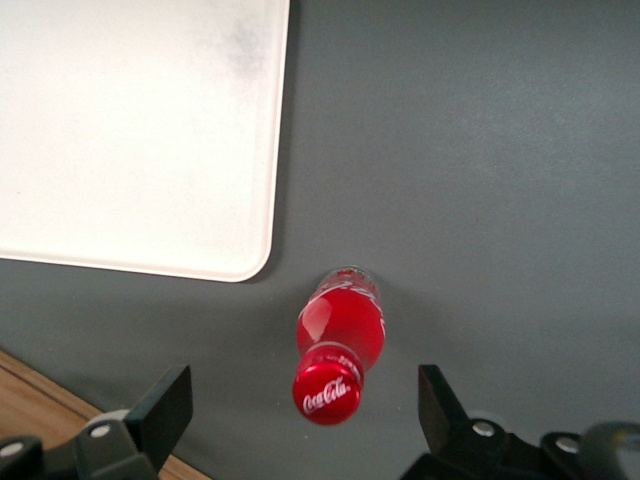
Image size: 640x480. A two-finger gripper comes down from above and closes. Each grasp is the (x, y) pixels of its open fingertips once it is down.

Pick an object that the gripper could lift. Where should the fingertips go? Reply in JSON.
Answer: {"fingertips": [[277, 355], [384, 372]]}

